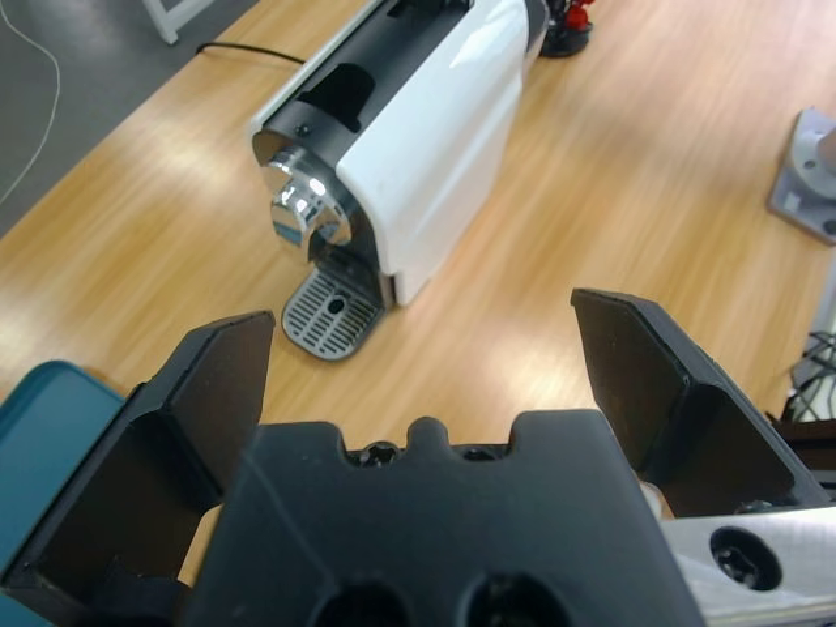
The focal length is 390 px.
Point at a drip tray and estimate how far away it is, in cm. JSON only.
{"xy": [329, 319], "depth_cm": 37.0}
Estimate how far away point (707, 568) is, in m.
0.05
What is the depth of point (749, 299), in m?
0.42
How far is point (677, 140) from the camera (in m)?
0.47
